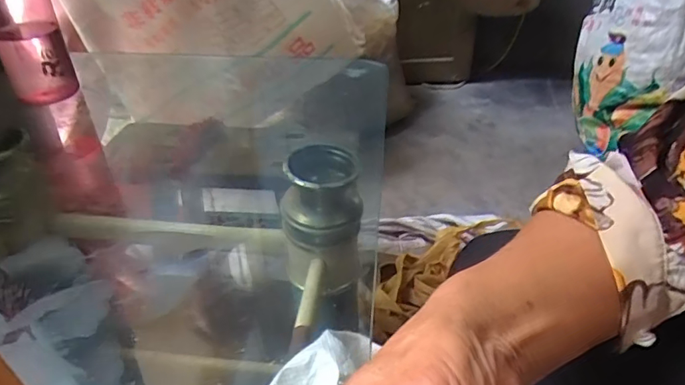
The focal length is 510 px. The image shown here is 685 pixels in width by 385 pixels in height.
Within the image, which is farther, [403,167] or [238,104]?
[403,167]

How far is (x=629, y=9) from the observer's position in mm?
1161

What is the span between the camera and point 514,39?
1.805m

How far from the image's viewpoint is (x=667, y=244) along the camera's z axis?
0.287 metres

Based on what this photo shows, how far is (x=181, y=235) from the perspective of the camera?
0.566 meters

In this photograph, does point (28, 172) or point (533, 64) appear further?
point (533, 64)

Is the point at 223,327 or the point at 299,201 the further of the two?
the point at 223,327

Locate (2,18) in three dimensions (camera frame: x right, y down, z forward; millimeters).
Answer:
(-361, -185, 541)

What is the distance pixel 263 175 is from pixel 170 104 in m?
0.457

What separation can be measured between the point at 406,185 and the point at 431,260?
0.440 metres

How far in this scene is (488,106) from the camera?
1671mm

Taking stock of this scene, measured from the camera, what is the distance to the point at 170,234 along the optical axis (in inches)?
22.04

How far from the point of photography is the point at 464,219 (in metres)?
0.975

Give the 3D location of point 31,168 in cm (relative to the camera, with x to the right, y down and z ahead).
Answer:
(-31.9, -2.5, 52.3)

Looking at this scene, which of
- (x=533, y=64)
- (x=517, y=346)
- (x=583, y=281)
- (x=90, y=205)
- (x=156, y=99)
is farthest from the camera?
(x=533, y=64)

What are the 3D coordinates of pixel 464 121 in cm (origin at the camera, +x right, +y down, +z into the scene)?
(39.1, -22.7, 162.3)

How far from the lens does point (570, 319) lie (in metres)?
0.263

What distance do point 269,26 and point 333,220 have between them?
61.2 cm

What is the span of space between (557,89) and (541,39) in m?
0.242

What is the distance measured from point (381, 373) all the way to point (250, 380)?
543 millimetres

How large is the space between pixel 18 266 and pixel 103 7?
2.049 ft

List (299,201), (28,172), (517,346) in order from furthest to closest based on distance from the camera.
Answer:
(28,172) → (299,201) → (517,346)

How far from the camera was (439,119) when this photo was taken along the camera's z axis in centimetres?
160.9
